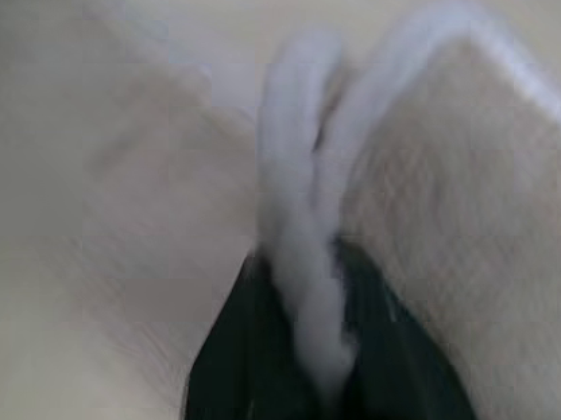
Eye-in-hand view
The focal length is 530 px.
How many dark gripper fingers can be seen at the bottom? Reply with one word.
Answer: Two
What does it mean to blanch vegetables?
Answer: Boil them briefly, then cool them quickly
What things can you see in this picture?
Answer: There is a greyish-beige cloth with a pale edge, held by a dark gripper, over a pale surface.
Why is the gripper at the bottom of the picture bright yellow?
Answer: It isn't yellow; the gripper at the bottom is dark, close to black.
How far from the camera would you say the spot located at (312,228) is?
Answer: 2.9in.
